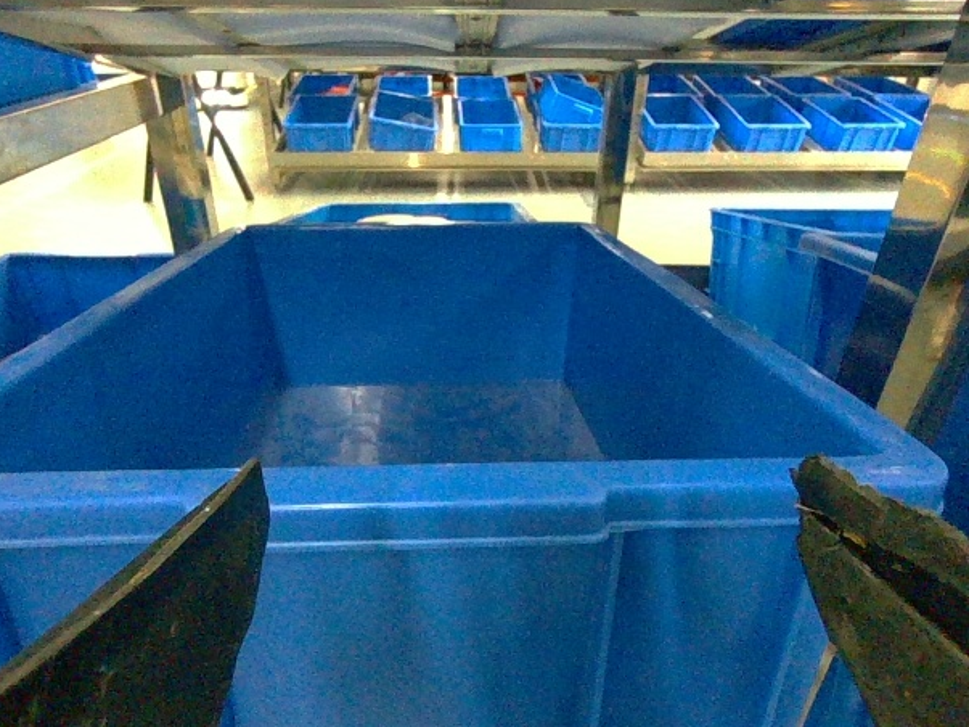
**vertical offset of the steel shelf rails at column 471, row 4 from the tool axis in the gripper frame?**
Up: 5.2 cm.

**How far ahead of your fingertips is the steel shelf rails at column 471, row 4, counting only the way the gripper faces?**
About 43.8 cm.

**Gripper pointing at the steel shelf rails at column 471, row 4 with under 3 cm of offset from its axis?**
No.

